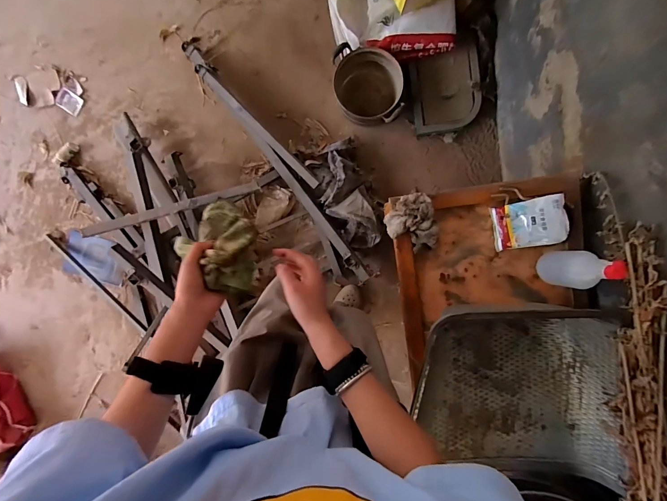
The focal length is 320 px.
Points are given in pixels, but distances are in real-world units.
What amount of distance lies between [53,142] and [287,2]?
113.9 centimetres

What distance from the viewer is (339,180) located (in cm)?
121.2

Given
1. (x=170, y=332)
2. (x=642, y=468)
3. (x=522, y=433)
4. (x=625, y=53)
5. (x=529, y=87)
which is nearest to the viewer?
(x=170, y=332)

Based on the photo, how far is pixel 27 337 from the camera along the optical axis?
1.428 m

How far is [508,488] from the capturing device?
1.045 ft

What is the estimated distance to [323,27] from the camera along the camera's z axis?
130.1 cm

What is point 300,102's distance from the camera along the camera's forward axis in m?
1.306

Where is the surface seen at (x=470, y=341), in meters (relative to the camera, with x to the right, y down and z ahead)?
(0.372, 0.247, 0.840)

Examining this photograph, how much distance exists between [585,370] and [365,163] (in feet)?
3.240

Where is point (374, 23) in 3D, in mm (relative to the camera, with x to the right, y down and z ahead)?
(153, -823, 1153)

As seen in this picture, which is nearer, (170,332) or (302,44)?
(170,332)

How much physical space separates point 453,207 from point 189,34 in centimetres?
130.1

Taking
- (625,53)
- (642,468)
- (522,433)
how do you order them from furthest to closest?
1. (522,433)
2. (625,53)
3. (642,468)

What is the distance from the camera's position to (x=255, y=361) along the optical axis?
566 millimetres

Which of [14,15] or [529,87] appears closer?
[529,87]

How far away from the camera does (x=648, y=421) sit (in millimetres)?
603

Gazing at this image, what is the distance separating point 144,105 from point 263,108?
0.496 meters

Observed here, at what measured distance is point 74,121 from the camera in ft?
4.429

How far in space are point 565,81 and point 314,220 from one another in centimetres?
89.9

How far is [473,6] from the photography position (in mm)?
1158

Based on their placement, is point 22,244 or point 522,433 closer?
point 522,433

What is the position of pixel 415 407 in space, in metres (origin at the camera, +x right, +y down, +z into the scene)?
(0.191, 0.361, 0.720)

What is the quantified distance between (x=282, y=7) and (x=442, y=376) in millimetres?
1456
